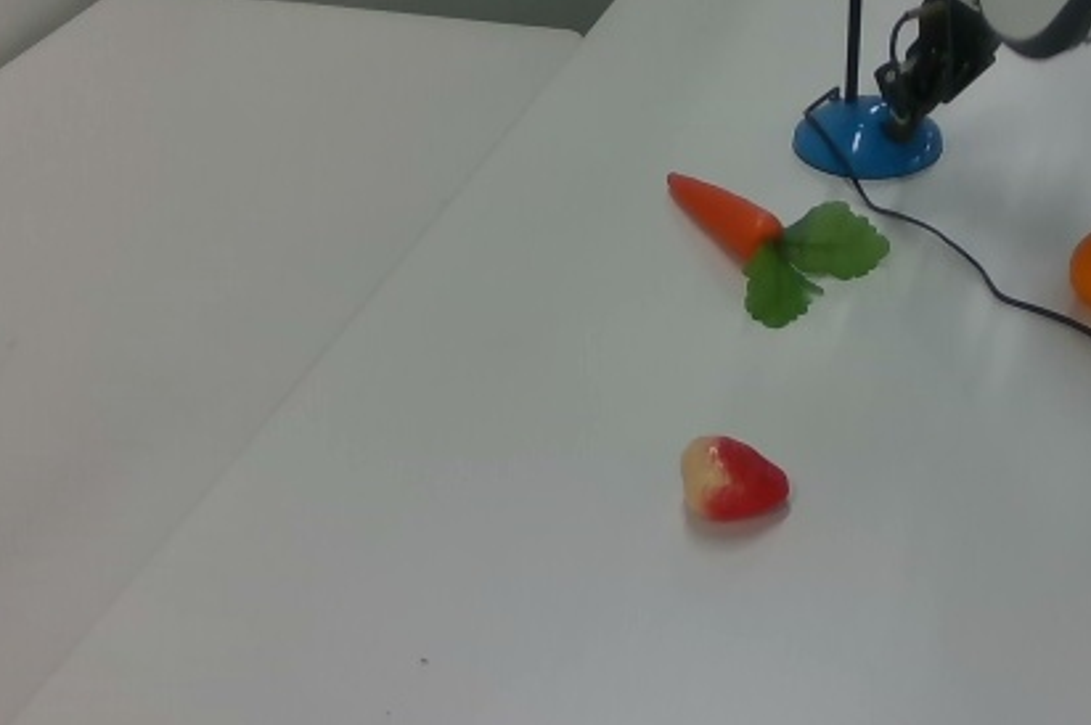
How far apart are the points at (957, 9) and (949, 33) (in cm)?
2.3
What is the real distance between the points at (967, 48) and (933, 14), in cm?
3.9
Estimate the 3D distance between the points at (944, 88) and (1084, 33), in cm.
26.5
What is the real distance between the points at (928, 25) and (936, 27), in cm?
0.9
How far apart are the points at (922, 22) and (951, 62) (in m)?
0.053
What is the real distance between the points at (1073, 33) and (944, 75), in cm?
23.9
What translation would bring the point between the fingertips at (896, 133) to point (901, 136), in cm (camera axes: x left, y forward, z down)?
-0.2, -1.6, 0.5
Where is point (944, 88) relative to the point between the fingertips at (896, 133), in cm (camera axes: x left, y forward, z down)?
-3.1, -5.9, -2.9
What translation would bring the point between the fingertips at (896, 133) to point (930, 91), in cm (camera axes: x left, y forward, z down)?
-1.7, -7.7, -2.3
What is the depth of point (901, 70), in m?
1.340
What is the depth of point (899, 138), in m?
1.431
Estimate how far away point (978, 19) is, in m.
1.285
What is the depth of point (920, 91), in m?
1.379
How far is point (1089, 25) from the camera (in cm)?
111.5
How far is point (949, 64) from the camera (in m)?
1.358
